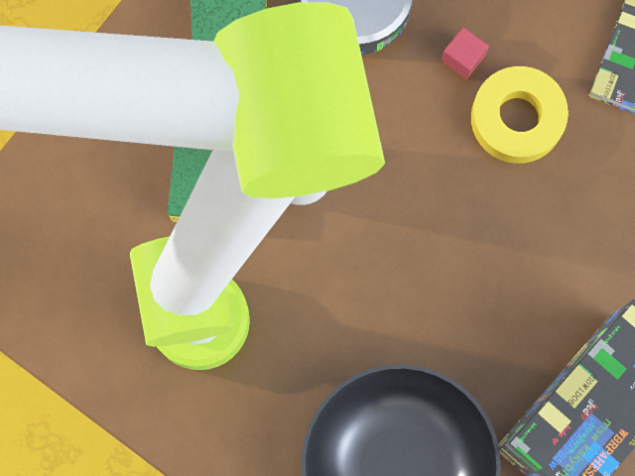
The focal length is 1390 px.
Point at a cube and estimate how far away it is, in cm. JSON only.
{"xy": [464, 53], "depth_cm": 103.7}
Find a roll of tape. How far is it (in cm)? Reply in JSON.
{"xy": [528, 90], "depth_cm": 103.7}
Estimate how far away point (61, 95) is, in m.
0.54
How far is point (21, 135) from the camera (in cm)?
105.1
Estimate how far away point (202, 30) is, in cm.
103.8
